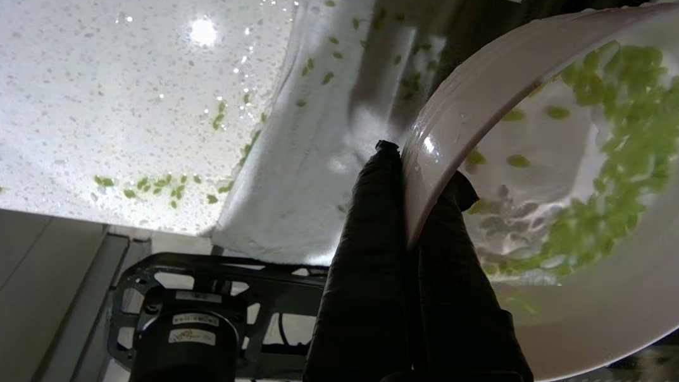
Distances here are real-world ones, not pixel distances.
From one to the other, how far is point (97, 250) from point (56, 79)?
3.726 feet

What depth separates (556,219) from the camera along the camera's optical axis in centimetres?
16.0

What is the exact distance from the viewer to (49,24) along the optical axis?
0.290 meters

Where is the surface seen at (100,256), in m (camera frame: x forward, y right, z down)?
(1.296, -0.731, 0.201)

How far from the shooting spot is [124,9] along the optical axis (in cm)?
29.2

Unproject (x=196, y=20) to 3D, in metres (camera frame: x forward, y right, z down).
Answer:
(0.302, -0.102, -0.123)

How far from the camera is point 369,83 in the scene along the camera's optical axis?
0.340 meters

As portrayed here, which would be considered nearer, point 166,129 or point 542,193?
point 542,193

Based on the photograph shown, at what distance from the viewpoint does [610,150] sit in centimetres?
14.8

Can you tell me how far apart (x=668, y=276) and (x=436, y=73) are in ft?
0.776

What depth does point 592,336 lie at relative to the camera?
0.160 m

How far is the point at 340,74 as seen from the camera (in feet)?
1.095

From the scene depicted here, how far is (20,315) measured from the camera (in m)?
0.831

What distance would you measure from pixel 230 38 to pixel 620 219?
27.7 cm

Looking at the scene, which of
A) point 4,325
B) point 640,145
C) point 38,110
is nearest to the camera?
point 640,145

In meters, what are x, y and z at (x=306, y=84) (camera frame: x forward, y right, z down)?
(0.335, -0.026, -0.086)

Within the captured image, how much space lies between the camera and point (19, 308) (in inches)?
32.48

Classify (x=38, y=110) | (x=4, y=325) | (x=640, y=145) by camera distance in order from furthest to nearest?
(x=4, y=325)
(x=38, y=110)
(x=640, y=145)

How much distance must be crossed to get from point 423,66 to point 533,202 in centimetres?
20.8

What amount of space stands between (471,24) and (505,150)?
0.211m

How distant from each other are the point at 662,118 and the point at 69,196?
40.9cm

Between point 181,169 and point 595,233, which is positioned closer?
point 595,233
